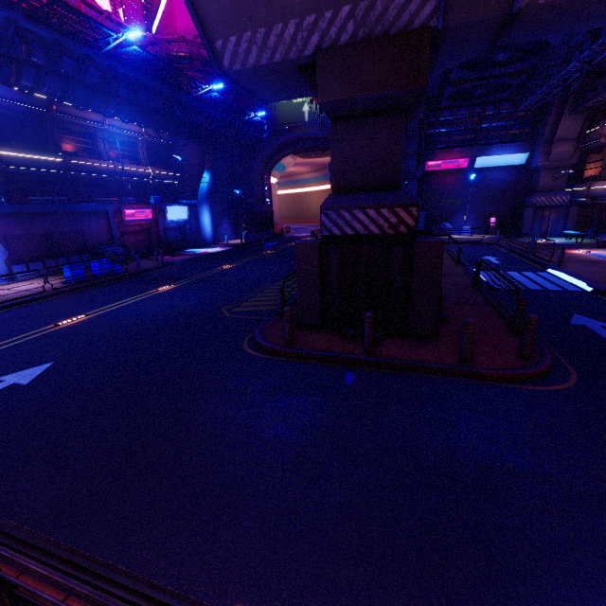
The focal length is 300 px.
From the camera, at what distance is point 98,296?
15297 millimetres

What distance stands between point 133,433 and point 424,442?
5.19m

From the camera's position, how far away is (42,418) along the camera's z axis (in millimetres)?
6129

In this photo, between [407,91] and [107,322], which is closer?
[407,91]

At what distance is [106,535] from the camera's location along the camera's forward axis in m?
3.81

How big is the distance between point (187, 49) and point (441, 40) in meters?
29.7

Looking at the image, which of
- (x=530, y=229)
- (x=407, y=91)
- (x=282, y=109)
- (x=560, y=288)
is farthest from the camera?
(x=282, y=109)

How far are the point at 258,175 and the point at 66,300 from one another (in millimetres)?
30640

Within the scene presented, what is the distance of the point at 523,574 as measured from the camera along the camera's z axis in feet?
10.6

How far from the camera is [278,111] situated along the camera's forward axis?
34.8m

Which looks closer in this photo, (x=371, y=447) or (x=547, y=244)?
(x=371, y=447)

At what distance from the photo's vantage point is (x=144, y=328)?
1077 cm

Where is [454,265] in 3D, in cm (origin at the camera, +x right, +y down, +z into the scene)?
(900, -222, 1795)

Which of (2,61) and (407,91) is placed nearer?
(407,91)

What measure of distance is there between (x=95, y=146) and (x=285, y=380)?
35.3 metres

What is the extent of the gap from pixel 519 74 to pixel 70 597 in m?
30.8

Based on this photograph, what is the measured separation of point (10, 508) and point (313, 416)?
462 centimetres

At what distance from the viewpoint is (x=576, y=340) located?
8398 mm

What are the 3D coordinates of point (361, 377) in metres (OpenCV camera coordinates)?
(1.36, 1.73, 7.07)

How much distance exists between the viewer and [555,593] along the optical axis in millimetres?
3062

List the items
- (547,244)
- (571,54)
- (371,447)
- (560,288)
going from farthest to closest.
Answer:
(547,244) → (571,54) → (560,288) → (371,447)

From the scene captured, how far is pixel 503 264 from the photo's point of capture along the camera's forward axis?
731 inches

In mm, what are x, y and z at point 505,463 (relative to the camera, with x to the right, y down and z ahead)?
(3062, 2431, 4590)
